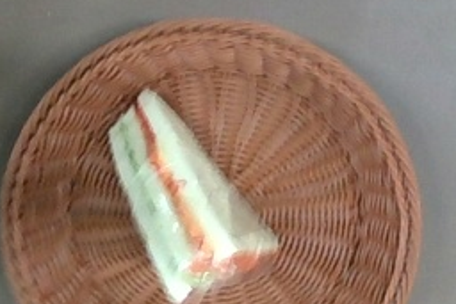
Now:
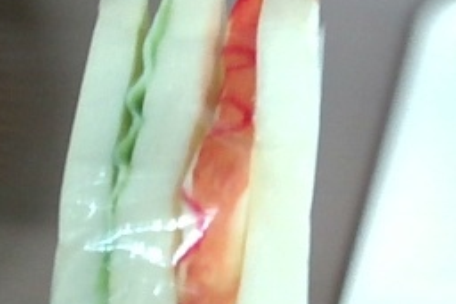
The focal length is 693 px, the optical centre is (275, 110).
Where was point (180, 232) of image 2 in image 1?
out of view
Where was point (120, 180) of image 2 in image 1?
out of view
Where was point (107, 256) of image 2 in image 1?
out of view
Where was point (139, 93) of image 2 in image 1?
out of view
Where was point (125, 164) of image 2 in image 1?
out of view
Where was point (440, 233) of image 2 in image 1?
out of view
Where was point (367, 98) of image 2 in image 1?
out of view
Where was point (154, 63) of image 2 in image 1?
out of view
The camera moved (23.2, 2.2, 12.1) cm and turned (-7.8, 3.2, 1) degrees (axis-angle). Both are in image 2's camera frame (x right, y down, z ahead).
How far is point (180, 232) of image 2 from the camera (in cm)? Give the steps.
Same point in image 1: out of view, so can't triangulate
Depth ≈ 10.7 cm
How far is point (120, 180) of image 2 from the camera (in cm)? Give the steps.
Same point in image 1: out of view, so can't triangulate
Depth ≈ 11.2 cm
